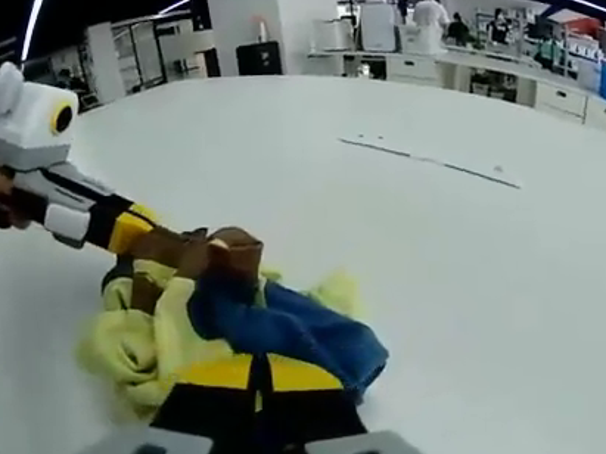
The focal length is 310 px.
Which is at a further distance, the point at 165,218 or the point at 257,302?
the point at 165,218

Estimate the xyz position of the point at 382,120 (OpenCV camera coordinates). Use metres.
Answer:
(0.163, -0.207, 0.578)

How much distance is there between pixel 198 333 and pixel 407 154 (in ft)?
1.298

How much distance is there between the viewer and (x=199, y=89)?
117.3cm

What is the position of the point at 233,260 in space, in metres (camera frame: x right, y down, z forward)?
(-0.035, 0.017, 0.156)

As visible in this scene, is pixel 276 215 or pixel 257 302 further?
pixel 276 215

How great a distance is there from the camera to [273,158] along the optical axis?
45.3 cm

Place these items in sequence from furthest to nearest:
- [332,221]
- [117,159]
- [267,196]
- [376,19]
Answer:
[376,19] → [117,159] → [267,196] → [332,221]

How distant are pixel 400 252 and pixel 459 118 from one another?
1.535ft

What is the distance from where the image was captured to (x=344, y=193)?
1.163ft

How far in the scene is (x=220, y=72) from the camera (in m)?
2.988

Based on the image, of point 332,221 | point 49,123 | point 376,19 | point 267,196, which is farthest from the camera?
point 376,19

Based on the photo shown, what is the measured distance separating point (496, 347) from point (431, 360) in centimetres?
5.2

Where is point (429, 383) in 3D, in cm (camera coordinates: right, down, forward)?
(8.1, 9.5, 16.3)

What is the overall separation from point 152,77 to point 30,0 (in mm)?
3175

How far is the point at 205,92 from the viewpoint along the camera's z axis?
3.524ft

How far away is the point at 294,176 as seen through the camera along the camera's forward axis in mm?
401

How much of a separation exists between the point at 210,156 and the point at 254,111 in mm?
276

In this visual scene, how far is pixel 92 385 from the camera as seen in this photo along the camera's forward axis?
159 millimetres

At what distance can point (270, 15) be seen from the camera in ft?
7.573

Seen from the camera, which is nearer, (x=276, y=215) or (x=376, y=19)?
(x=276, y=215)

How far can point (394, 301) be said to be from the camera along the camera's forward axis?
22.0cm

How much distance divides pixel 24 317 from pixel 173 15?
6905 mm
